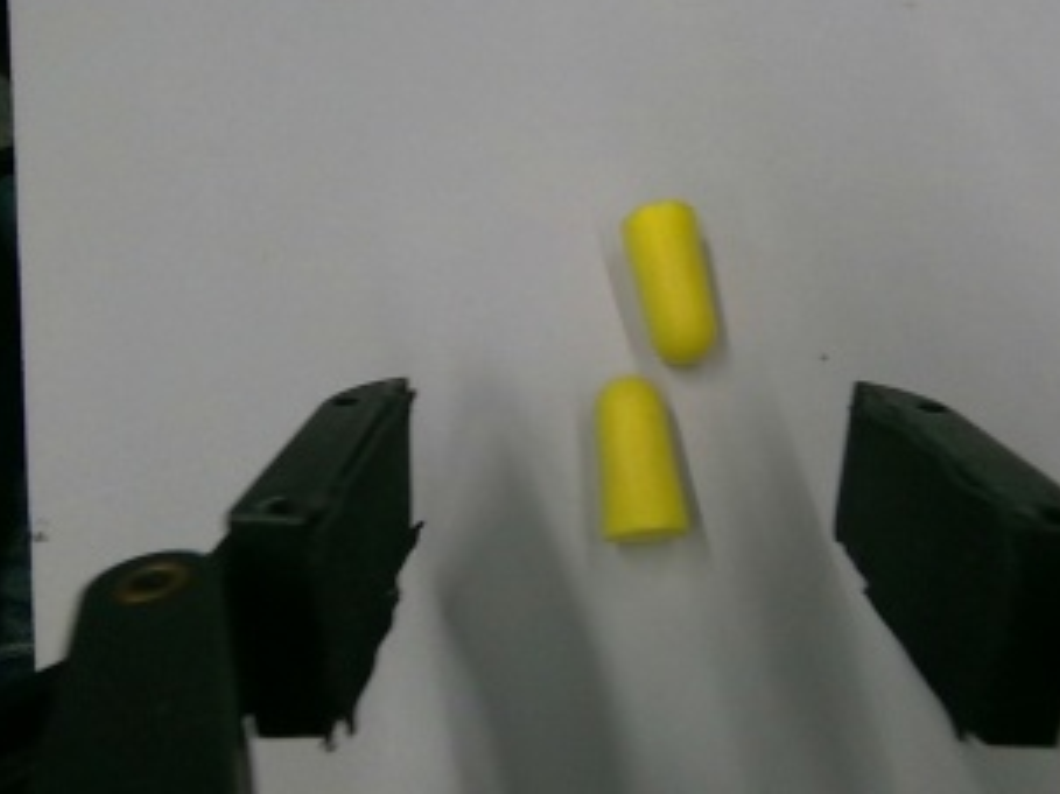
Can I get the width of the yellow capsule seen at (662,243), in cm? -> About 1.0cm.
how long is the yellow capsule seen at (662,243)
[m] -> About 0.026m.
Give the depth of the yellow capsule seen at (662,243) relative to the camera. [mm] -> About 118mm.
